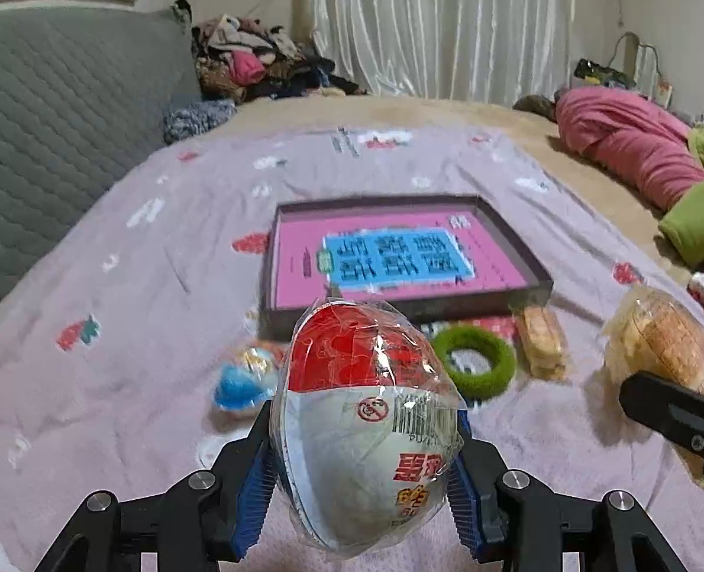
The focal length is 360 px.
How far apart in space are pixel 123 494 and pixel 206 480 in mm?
214

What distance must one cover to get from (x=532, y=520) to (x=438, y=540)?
0.536 ft

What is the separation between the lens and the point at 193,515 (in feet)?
0.196

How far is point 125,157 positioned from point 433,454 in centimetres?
111.0

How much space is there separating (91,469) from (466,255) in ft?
1.530

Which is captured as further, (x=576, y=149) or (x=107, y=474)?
(x=576, y=149)

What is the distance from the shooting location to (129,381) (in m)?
0.285

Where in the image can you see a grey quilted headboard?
[2,135]

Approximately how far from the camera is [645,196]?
0.684 meters

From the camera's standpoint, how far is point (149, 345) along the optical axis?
32.4 centimetres

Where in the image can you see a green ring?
(478, 362)

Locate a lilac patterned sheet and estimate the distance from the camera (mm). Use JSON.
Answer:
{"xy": [132, 277], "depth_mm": 415}

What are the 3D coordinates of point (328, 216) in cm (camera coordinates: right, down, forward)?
(-3.5, -10.2, 52.9)

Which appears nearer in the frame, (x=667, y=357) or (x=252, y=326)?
(x=667, y=357)

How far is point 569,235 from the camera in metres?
0.499

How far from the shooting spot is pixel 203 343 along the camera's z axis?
1.084ft

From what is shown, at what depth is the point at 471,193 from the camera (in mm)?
588

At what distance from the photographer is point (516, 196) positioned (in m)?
0.593

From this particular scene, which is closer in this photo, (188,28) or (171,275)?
(171,275)

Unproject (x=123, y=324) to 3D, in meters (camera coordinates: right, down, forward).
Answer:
(-0.252, 0.038, 0.345)

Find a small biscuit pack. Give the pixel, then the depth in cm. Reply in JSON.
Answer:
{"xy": [543, 342], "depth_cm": 28.5}
